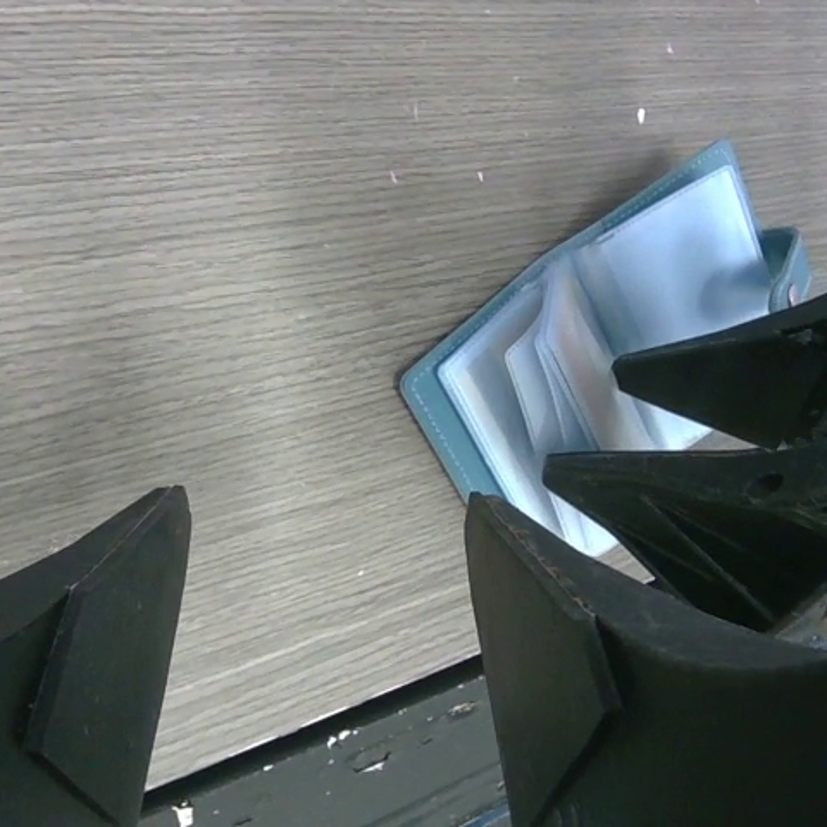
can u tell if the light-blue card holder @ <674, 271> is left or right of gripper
To line up with the light-blue card holder, the gripper must shift right.

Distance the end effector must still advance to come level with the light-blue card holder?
Moving straight along its axis, the tool tip reaches the level of the light-blue card holder after 0.135 m.

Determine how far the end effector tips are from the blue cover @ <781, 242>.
The straight-line distance between the gripper tips and the blue cover is 0.240 m.

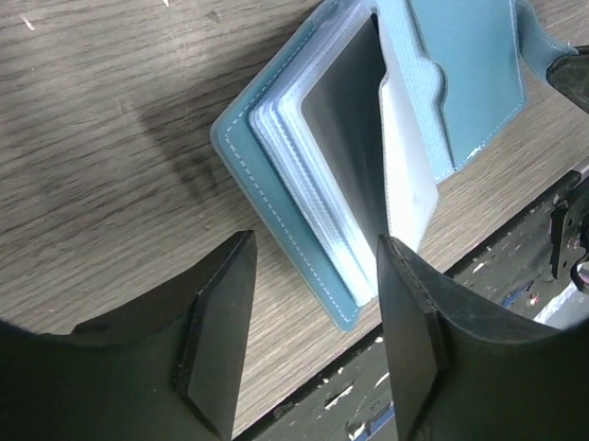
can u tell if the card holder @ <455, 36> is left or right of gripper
To line up with the card holder @ <455, 36>, the gripper must shift right.

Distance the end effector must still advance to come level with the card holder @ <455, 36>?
Moving straight along its axis, the tool tip reaches the level of the card holder @ <455, 36> after 0.088 m.

